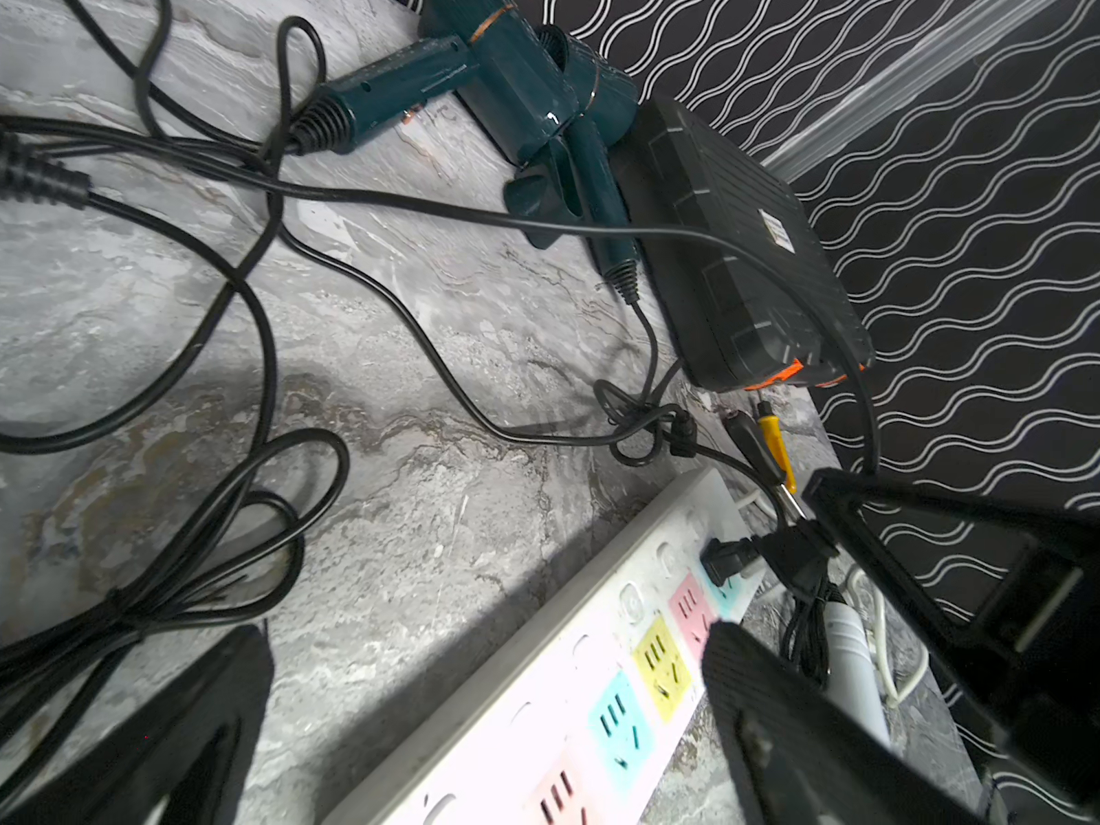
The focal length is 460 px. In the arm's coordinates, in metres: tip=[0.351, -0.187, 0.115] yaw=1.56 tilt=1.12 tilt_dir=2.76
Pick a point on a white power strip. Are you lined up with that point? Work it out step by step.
White power strip: at (548, 743)
Spot straight below the gripper: (318, 663)
Gap right in the image ≈ 0.082 m
Gap up in the image ≈ -0.024 m
Image right, in the arm's axes = (cos(yaw), sin(yaw)) = (cos(1.56), sin(1.56)) = (0.011, 1.000)
Image up, in the arm's axes = (-sin(yaw), cos(yaw)) = (-1.000, 0.011)
Move = gap right * image right + gap up * image up = 0.082 * (0.011, 1.000) + (-0.024) * (-1.000, 0.011) = (0.025, 0.082) m
Target = tip + move = (0.351, -0.187) + (0.025, 0.082) = (0.376, -0.105) m
Length of the move = sqrt(0.025^2 + 0.082^2) = 0.086 m
Lined up (within 0.02 m)? 0.086 >= 0.02, so no
